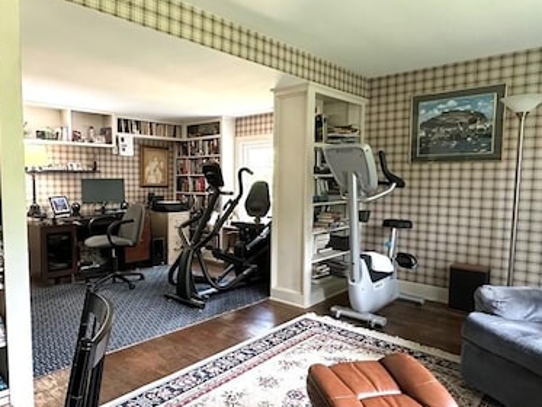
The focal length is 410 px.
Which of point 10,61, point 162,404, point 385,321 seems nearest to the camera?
point 10,61

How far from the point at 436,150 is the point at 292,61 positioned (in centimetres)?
180

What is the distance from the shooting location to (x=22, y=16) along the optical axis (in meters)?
2.23

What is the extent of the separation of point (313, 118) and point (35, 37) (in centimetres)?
240

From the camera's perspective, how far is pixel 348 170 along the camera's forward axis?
3613 mm

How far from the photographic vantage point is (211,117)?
6251mm

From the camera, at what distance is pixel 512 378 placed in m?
2.23

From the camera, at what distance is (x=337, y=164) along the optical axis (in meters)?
3.66

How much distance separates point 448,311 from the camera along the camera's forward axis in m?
4.09

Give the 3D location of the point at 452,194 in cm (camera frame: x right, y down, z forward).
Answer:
(172, -7, 440)

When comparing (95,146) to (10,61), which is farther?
(95,146)

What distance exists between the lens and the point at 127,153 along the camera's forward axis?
5790 mm

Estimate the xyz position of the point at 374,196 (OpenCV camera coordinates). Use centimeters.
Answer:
(85, -4, 373)

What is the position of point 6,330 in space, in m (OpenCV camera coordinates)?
(-1.28, 0.61, 1.74)

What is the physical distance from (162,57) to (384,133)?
2.69 meters

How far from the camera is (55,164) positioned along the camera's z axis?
504 centimetres

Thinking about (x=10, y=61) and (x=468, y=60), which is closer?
(x=10, y=61)

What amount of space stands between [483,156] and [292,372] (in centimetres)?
290

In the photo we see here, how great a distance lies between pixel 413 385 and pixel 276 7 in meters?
2.34

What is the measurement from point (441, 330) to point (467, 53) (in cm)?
243

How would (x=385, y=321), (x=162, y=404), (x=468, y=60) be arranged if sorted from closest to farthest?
(x=162, y=404) → (x=385, y=321) → (x=468, y=60)

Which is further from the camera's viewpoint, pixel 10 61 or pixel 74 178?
pixel 74 178

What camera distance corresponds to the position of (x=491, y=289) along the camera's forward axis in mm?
2641
